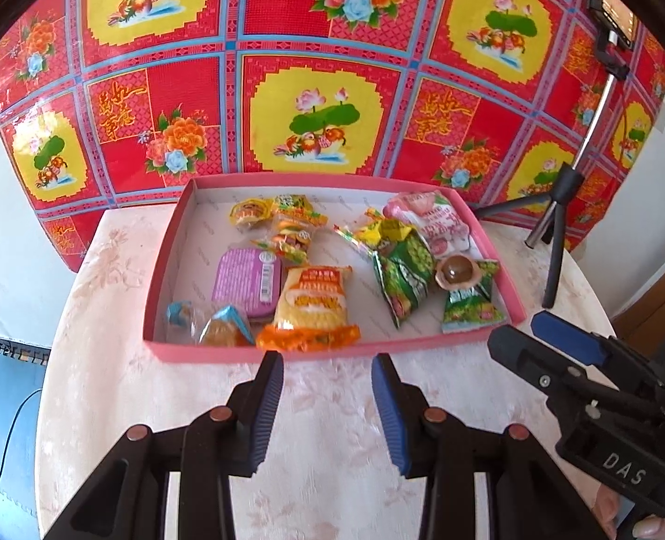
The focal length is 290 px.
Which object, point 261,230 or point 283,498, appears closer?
point 283,498

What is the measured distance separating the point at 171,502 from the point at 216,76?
30.0cm

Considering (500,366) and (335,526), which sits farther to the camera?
(500,366)

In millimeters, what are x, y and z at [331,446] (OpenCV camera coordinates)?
(0, 105, 147)

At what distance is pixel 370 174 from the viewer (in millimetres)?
275

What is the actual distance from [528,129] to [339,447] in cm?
34.7

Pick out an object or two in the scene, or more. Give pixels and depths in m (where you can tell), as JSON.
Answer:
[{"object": "pale floral cloth", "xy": [328, 439], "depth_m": 0.150}, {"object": "clear cup", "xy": [454, 273]}]

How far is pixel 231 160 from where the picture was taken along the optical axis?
0.792ft

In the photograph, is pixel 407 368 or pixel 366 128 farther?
pixel 366 128

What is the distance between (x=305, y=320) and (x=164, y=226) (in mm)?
187

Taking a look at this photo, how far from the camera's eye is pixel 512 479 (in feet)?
0.15

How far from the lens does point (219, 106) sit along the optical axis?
198mm

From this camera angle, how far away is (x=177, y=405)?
14.5 centimetres

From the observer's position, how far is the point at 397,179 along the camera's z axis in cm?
28.2

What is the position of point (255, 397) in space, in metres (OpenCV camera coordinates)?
(-0.025, 0.041, 0.084)

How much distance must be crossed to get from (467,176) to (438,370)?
0.704 ft

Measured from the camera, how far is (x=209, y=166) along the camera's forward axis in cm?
24.2

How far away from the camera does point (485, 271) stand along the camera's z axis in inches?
8.35
